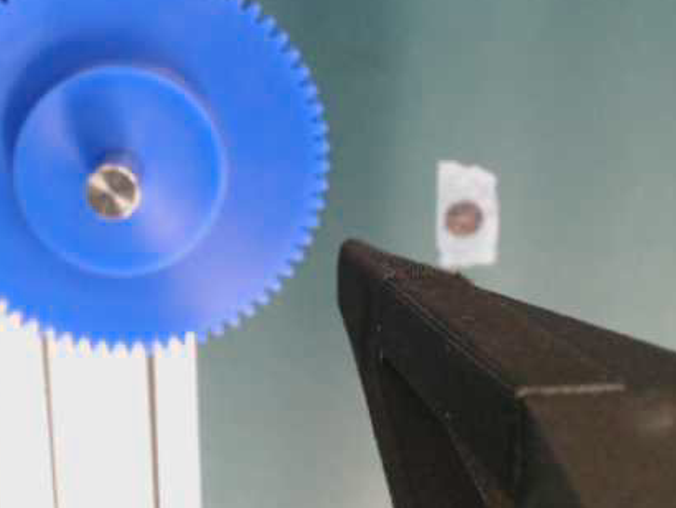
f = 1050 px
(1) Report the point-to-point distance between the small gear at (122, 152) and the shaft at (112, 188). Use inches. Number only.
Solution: 0.6
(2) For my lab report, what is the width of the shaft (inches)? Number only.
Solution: 0.5
